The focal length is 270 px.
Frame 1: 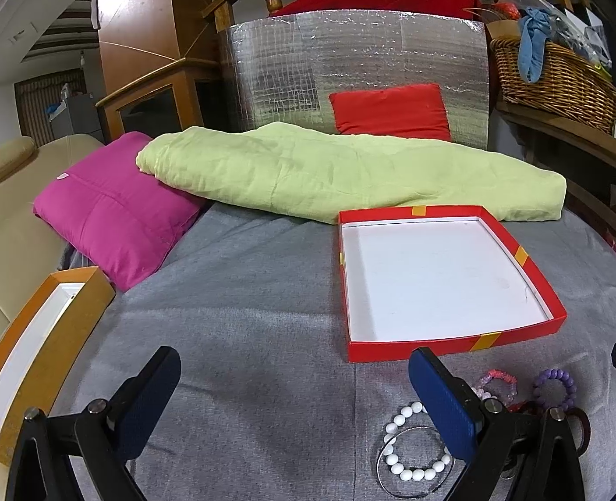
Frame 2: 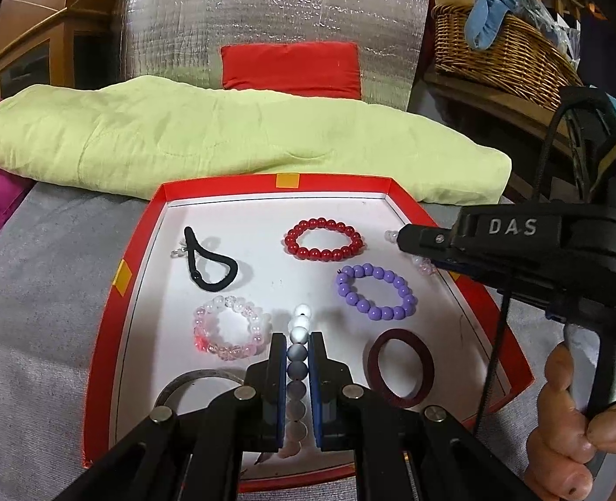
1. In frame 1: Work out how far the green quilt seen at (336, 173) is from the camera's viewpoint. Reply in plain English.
The green quilt seen at (336, 173) has a depth from the camera of 448 mm.
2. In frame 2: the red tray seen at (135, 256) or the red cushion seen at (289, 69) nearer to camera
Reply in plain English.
Between the red cushion seen at (289, 69) and the red tray seen at (135, 256), the nearer to the camera turns out to be the red tray.
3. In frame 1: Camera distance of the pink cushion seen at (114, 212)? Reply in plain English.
Measured from the camera, the pink cushion seen at (114, 212) is 393 mm away.
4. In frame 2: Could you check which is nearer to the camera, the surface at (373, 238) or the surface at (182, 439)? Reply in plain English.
Between the surface at (373, 238) and the surface at (182, 439), the one closer to the camera is the surface at (182, 439).
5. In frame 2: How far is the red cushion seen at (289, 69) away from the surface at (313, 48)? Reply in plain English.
The direct distance between the red cushion seen at (289, 69) and the surface at (313, 48) works out to 110 mm.
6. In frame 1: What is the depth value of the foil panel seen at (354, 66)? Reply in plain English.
The z-distance from the camera to the foil panel seen at (354, 66) is 799 mm.
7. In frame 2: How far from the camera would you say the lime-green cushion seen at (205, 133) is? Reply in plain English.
The lime-green cushion seen at (205, 133) sits 271 mm from the camera.
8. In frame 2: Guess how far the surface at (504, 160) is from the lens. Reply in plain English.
The z-distance from the camera to the surface at (504, 160) is 349 mm.
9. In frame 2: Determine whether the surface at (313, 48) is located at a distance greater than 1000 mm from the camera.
No.
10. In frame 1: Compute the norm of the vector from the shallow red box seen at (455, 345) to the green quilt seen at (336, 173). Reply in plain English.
In the real scene, the shallow red box seen at (455, 345) and the green quilt seen at (336, 173) are separated by 333 mm, point to point.
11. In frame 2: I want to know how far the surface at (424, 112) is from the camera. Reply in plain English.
The camera is separated from the surface at (424, 112) by 854 mm.
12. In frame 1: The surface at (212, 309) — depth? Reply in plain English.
The distance between the camera and the surface at (212, 309) comes out to 312 mm.
